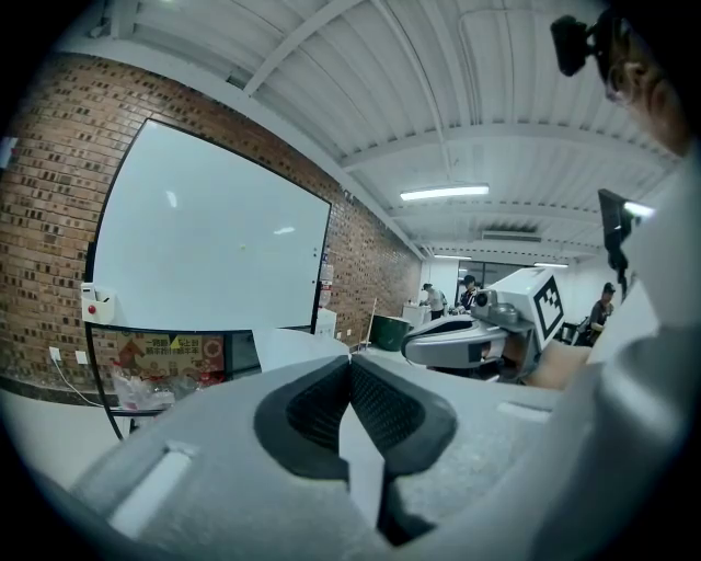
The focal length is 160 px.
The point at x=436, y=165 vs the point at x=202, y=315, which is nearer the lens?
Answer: the point at x=202, y=315
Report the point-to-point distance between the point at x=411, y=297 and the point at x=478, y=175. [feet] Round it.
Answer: roughly 14 ft
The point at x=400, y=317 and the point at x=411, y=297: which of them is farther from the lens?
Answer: the point at x=411, y=297
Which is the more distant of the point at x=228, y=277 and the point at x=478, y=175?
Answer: the point at x=478, y=175
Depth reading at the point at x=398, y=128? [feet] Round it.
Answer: roughly 5 ft
